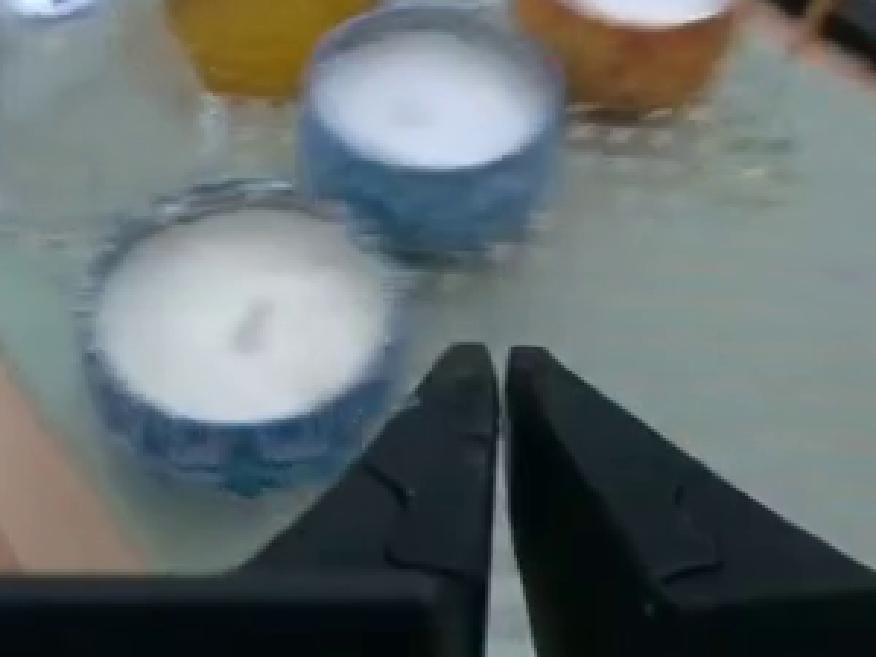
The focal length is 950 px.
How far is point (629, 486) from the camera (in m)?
0.071
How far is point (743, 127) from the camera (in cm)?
48.9
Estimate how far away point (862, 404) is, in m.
0.387
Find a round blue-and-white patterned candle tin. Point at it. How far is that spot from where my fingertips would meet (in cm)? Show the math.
Where the fingertips would meet: pixel (502, 386), depth ≈ 10.9 cm
Round blue-and-white patterned candle tin: pixel (430, 115), depth ≈ 22.2 cm
Forward = object depth - fingertip depth = 22.2 - 10.9 = 11.3 cm
Right of the fingertips ≈ -0.6 cm
Down from the fingertips ≈ -4.4 cm
Total distance = sqrt(forward^2 + right^2 + down^2) = sqrt(11.3^2 + (-0.6)^2 + (-4.4)^2) = 12.1 cm
